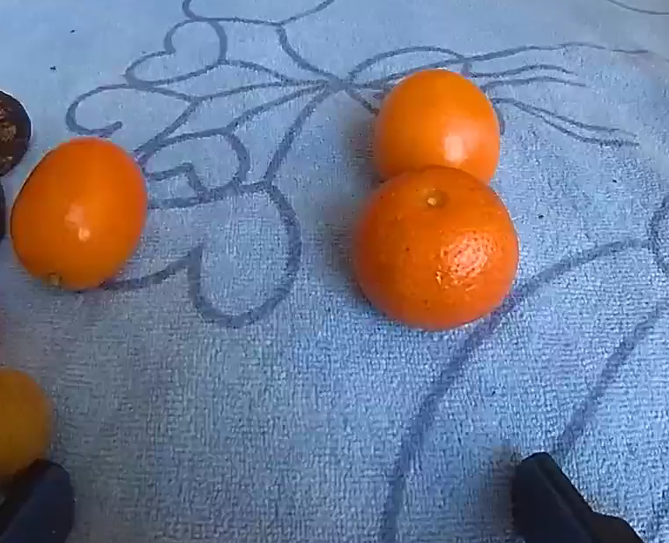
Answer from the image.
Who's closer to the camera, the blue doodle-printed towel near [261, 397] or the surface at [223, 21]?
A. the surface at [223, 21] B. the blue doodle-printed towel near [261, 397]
B. the blue doodle-printed towel near [261, 397]
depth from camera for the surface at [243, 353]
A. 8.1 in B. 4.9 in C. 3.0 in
B. 4.9 in
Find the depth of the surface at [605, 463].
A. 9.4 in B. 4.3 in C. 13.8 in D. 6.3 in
B. 4.3 in
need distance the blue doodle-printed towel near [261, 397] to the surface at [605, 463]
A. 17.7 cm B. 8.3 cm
B. 8.3 cm
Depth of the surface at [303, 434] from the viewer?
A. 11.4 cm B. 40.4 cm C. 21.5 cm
A. 11.4 cm
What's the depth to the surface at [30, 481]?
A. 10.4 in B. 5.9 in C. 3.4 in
C. 3.4 in
